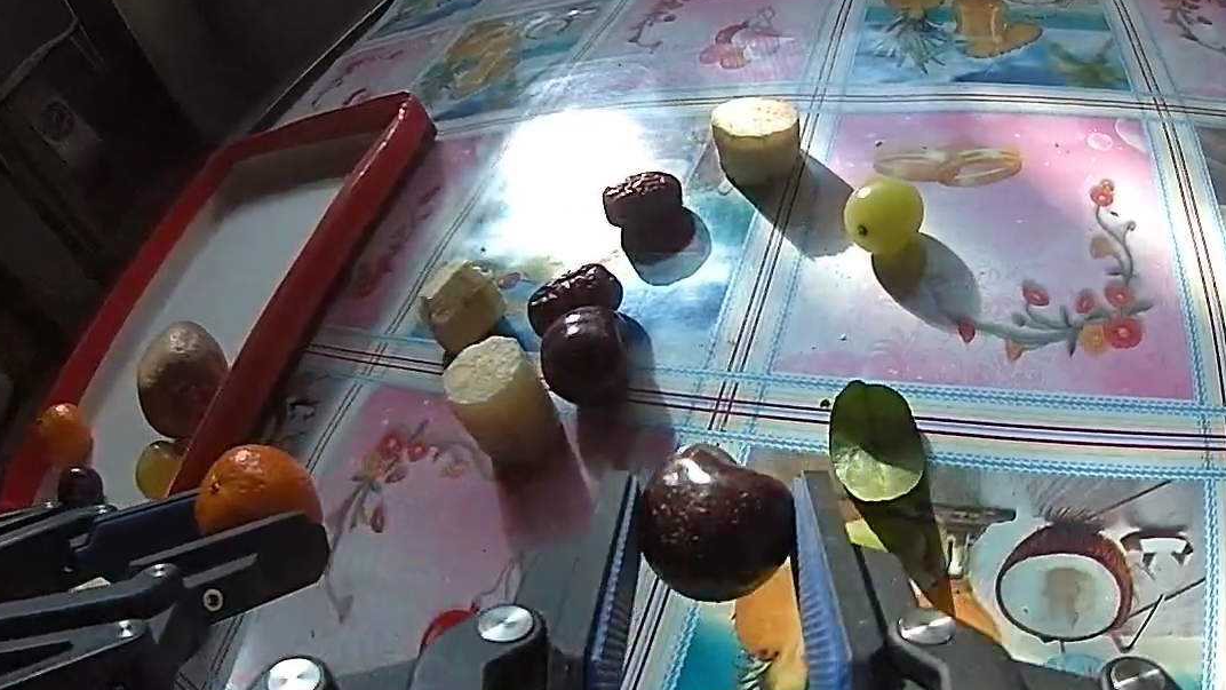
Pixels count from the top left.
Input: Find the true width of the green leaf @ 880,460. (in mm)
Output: 24
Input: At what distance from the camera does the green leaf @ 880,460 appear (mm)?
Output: 173
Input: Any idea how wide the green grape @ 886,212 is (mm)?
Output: 25
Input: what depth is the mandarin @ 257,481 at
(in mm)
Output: 148
